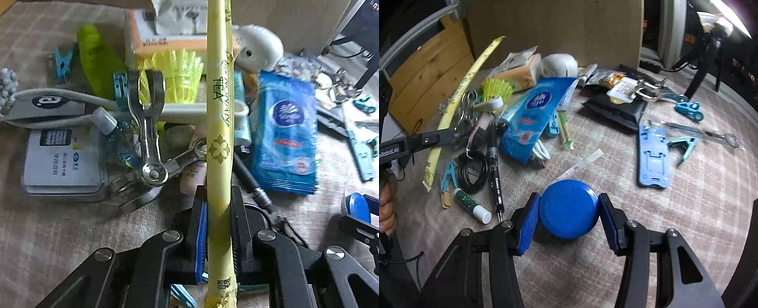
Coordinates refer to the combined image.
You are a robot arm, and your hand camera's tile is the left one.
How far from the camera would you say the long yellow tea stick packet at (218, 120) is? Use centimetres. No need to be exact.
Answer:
11 centimetres
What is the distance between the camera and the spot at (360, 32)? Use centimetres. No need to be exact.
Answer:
34 centimetres
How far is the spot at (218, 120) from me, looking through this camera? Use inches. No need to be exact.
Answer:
4 inches
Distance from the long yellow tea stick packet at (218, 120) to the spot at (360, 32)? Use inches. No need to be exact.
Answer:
20 inches
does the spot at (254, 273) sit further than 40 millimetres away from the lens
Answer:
yes
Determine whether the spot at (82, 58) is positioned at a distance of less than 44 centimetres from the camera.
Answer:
yes
